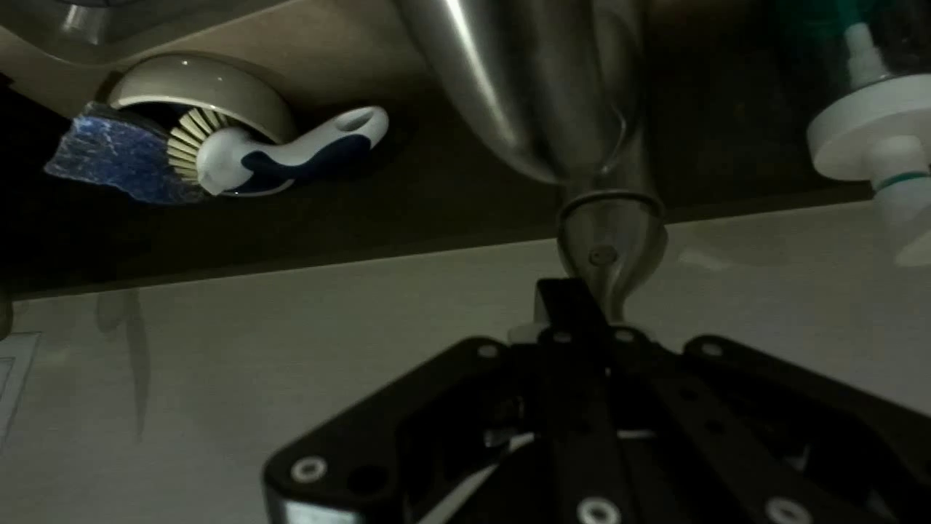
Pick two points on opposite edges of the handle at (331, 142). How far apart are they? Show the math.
Real span ≈ 10.4 cm
Endpoints: (247, 169), (387, 125)
Apparent span = sqrt((387 - 247)^2 + (169 - 125)^2) = 147 px
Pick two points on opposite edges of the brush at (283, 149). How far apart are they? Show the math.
Real span ≈ 13.9 cm
Endpoints: (167, 151), (369, 149)
Apparent span = sqrt((369 - 167)^2 + (151 - 149)^2) = 202 px
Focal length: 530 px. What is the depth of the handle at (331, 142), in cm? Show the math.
Depth = focal length * real span / apparent span = 530 * 10.4 / 147 = 37.5 cm
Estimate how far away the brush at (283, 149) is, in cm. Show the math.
Depth = focal length * real span / apparent span = 530 * 13.9 / 202 = 36.5 cm
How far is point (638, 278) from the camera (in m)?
0.226
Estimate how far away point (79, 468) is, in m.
0.457
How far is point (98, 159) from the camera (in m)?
0.356
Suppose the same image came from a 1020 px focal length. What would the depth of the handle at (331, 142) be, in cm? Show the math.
Depth = focal length * real span / apparent span = 1020 * 10.4 / 147 = 72.2 cm
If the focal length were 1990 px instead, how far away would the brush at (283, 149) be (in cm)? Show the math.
Depth = focal length * real span / apparent span = 1990 * 13.9 / 202 = 136.9 cm
